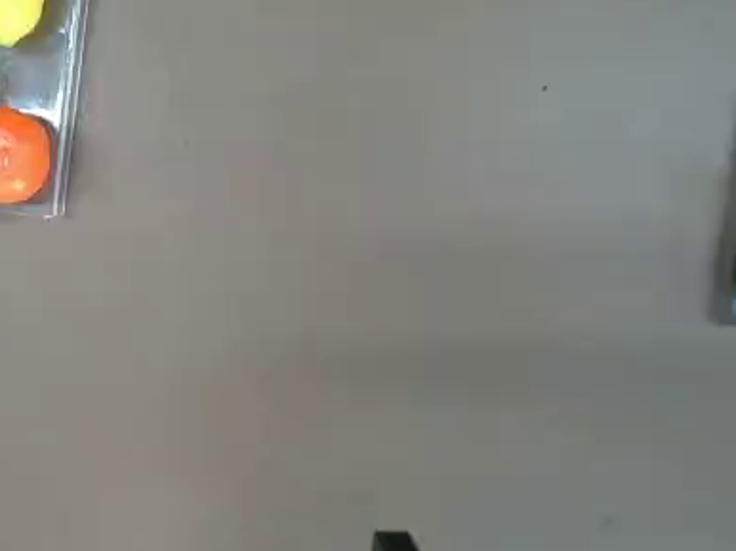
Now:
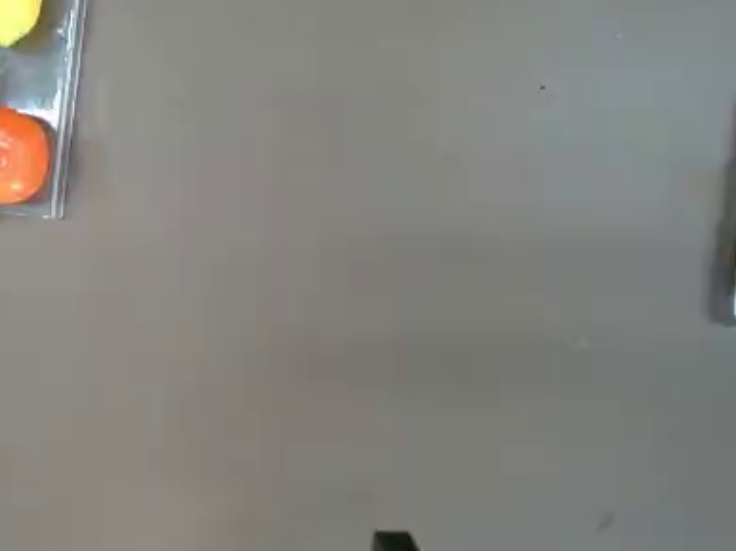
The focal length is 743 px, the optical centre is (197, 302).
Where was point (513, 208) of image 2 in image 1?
[515, 209]
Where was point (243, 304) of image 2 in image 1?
[244, 304]
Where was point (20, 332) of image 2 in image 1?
[20, 332]
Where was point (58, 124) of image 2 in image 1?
[60, 124]
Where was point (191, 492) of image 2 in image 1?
[192, 493]
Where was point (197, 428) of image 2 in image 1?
[198, 428]
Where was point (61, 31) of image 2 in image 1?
[64, 30]
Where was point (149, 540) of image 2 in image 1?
[150, 540]
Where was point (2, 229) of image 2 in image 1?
[4, 228]
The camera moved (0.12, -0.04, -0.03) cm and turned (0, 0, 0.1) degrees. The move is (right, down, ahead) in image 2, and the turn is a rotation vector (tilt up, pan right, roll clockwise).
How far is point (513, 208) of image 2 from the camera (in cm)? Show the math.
In image 1: (515, 209)
Lens distortion: small
Corrected for the turn = (515, 209) rotated by (0, 0, -0.1) degrees = (515, 208)
Parallax in x = 515 − 513 = 2 px, too small to triangulate
Depth by eye ≈ 62.6 cm
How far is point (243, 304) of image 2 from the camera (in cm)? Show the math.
In image 1: (244, 304)
Lens distortion: small
Corrected for the turn = (244, 304) rotated by (0, 0, -0.1) degrees = (244, 304)
Parallax in x = 244 − 243 = 1 px, too small to triangulate
Depth by eye ≈ 65.1 cm
